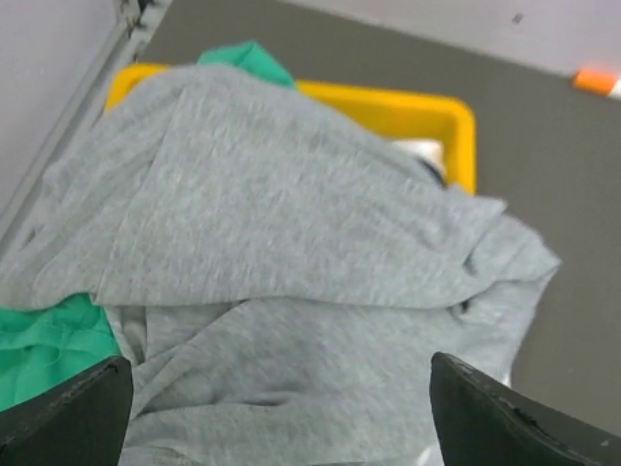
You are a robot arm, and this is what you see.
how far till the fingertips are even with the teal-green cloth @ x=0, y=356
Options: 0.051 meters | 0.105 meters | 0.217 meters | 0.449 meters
0.051 meters

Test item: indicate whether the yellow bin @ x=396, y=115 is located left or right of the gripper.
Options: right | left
right

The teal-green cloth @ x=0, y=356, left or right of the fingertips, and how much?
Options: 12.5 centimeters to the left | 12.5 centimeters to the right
12.5 centimeters to the left

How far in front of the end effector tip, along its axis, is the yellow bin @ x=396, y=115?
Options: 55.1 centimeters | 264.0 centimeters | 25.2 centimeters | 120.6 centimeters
25.2 centimeters

